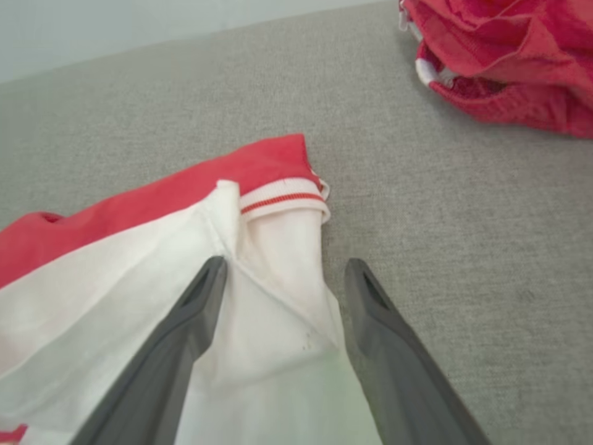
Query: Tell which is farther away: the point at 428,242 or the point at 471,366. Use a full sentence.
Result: Seen from the camera, of the point at 428,242 and the point at 471,366 the further one is the point at 428,242.
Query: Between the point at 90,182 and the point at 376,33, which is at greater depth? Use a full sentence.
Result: Seen from the camera, of the point at 90,182 and the point at 376,33 the further one is the point at 376,33.
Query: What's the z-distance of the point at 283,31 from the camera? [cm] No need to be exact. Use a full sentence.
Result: The depth of the point at 283,31 is 25 cm.
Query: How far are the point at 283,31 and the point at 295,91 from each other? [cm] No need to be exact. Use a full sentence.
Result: From the point at 283,31 to the point at 295,91 it is 8 cm.
